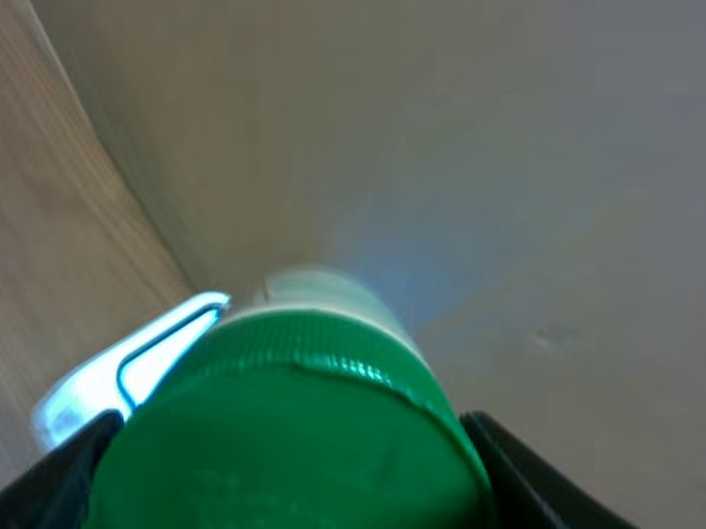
green-capped container in frame:
yes
the point at x=312, y=159 depth estimate:
319 millimetres
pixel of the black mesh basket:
no black mesh basket in view
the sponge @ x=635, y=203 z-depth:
not in view
scanner in view:
yes
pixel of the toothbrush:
no toothbrush in this image
